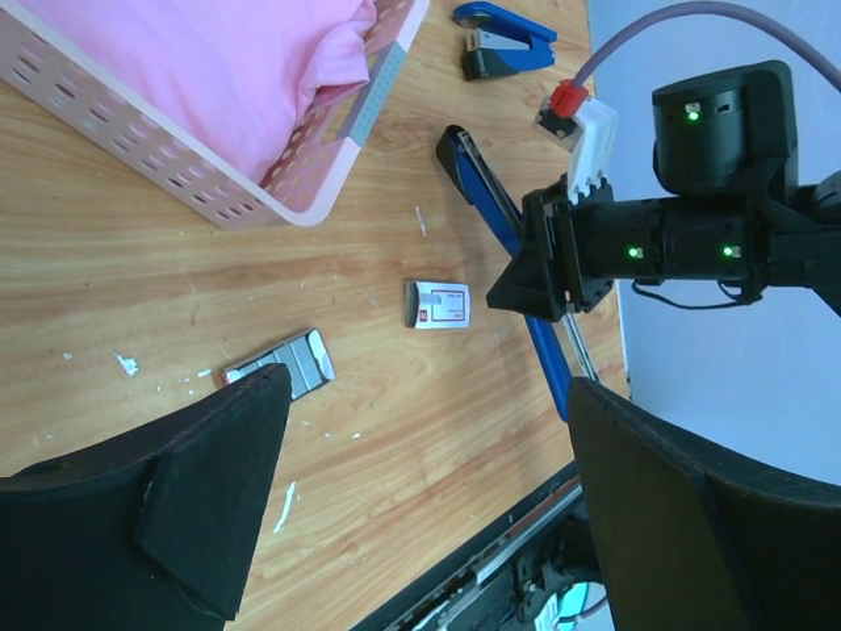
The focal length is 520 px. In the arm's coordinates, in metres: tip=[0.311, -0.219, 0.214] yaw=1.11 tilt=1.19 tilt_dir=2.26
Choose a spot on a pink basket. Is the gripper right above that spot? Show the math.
Pink basket: at (42, 65)
Spot straight below the gripper: (172, 381)
Gap right in the picture ~ -0.084 m
Gap up in the picture ~ 0.126 m
Picture right, in the arm's axes = (cos(yaw), sin(yaw)) = (cos(1.11), sin(1.11)) = (0.445, 0.896)
Picture up, in the arm's axes = (-sin(yaw), cos(yaw)) = (-0.896, 0.445)
Move = gap right * picture right + gap up * picture up = -0.084 * (0.445, 0.896) + 0.126 * (-0.896, 0.445) = (-0.150, -0.019) m
New position = tip + move = (0.311, -0.219) + (-0.150, -0.019) = (0.161, -0.238) m
Distance to move = sqrt((-0.150)**2 + (-0.019)**2) = 0.151 m
Lined up (within 0.02 m)? 0.151 >= 0.02, so no
